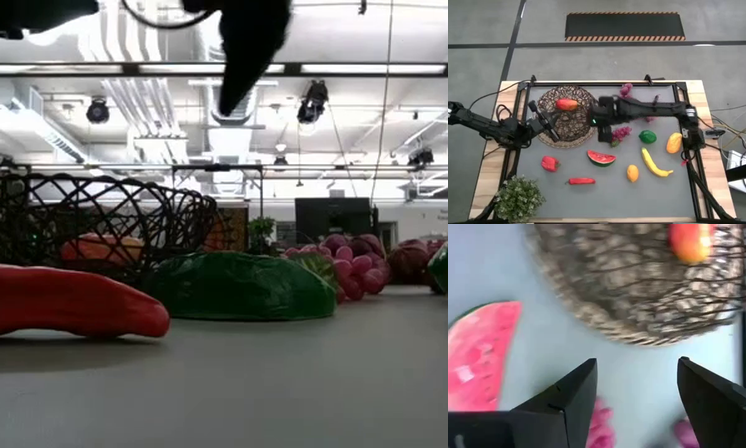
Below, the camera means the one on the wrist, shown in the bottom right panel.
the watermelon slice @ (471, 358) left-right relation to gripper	left
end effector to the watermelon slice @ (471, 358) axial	10.1 centimeters
